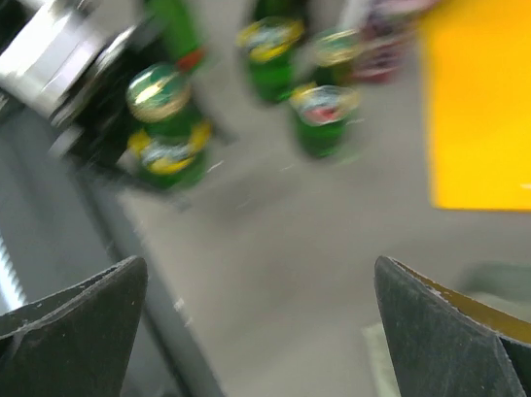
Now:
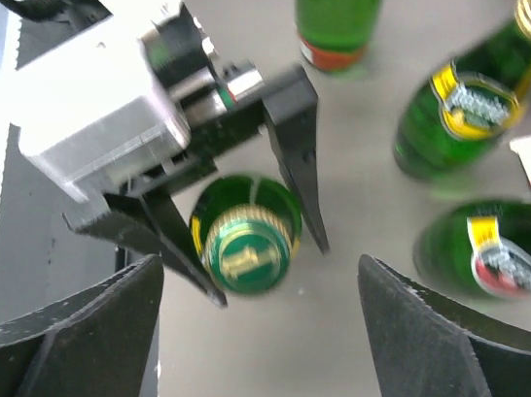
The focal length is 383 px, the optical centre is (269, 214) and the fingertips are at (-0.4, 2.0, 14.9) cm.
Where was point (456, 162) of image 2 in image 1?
[287, 79]
